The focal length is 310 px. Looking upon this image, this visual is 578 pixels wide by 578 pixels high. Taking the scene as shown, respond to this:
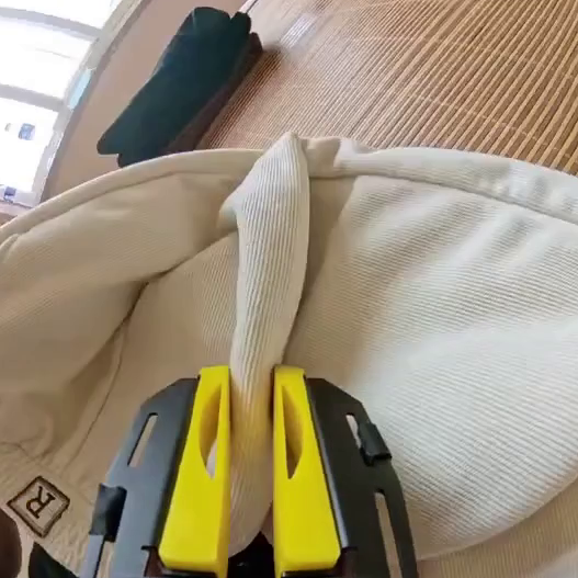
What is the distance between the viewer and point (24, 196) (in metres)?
1.210

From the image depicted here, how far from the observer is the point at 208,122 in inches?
23.67

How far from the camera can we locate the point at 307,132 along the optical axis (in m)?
0.365

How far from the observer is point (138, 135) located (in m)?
0.570

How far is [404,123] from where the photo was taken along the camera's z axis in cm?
27.4

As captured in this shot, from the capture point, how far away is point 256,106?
0.489 meters

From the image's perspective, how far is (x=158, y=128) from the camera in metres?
0.575
